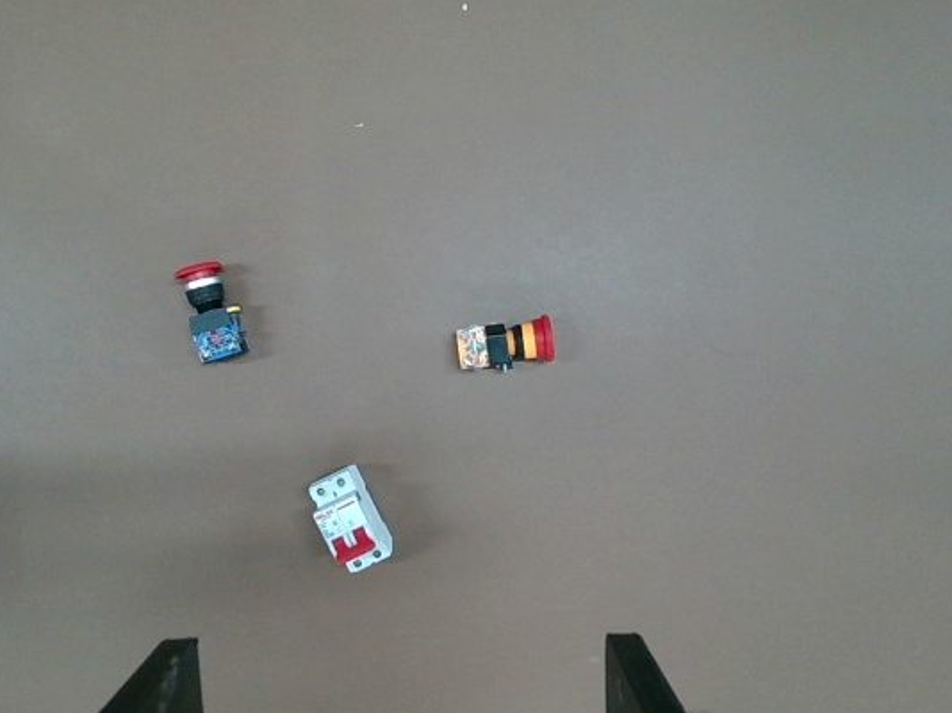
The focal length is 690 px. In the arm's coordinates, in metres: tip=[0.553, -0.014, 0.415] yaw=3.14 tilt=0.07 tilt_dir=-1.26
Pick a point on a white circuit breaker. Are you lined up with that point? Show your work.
White circuit breaker: pixel (350, 523)
Going straight down, the gripper lands at: (440, 441)
Offset right in the image: about -0.068 m
Offset up in the image: about -0.055 m
Image right, in the arm's axes = (cos(yaw), sin(yaw)) = (cos(3.14), sin(3.14)) = (-1.000, 0.002)
Image up, in the arm's axes = (-sin(yaw), cos(yaw)) = (-0.002, -1.000)
Move = offset right * image right + offset up * image up = -0.068 * (-1.000, 0.002) + (-0.055) * (-0.002, -1.000) = (0.068, 0.055) m
New position = tip + move = (0.553, -0.014) + (0.068, 0.055) = (0.621, 0.041) m
Distance to move = sqrt(0.068^2 + 0.055^2) = 0.087 m
Lined up (within 0.02 m)? 0.087 >= 0.02, so no
